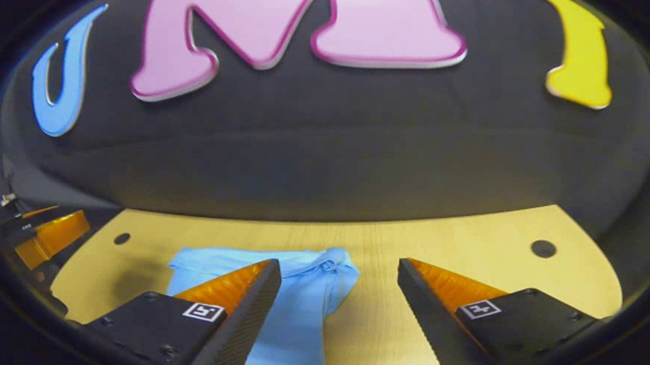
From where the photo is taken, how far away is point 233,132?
0.289 meters

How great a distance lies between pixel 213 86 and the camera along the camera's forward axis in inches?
9.66

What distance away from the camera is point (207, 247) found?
0.396 meters

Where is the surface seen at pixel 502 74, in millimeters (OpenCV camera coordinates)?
(206, -145, 204)

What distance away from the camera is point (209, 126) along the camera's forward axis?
11.15 inches

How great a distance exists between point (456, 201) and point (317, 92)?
28.6 cm

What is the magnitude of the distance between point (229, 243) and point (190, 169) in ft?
0.538

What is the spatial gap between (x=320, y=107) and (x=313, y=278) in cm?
24.5

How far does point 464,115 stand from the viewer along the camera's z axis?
0.250 metres

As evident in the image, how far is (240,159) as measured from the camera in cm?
32.1

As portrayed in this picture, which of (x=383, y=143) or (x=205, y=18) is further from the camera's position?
(x=383, y=143)

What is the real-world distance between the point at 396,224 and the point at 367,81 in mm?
282

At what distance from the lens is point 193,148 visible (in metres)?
0.311

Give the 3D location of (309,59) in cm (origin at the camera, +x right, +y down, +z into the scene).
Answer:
(-1.7, -14.3, 22.2)

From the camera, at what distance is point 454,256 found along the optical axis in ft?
1.082

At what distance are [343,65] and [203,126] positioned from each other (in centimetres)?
19.4

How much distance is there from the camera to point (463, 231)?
0.371 metres

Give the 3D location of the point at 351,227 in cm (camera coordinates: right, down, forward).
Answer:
(4.6, 8.8, 41.4)

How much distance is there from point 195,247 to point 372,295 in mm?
324

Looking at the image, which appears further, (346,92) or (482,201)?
(482,201)
